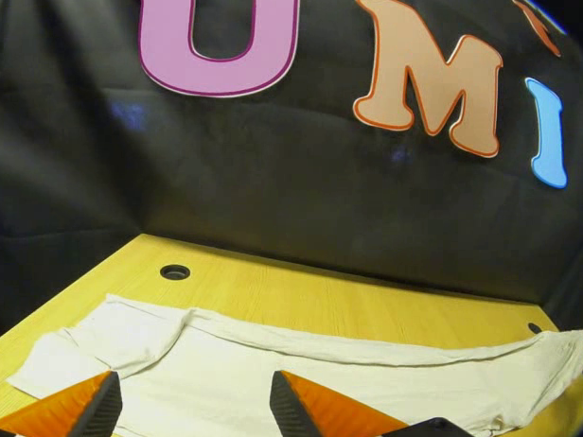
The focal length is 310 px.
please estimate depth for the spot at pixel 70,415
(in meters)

0.058 meters

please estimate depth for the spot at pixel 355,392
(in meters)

0.236 meters

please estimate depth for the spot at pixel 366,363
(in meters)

0.275 meters

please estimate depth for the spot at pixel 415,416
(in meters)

0.211 meters

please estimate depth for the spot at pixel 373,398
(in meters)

0.230 meters

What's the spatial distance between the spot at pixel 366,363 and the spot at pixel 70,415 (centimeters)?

28.1 centimeters

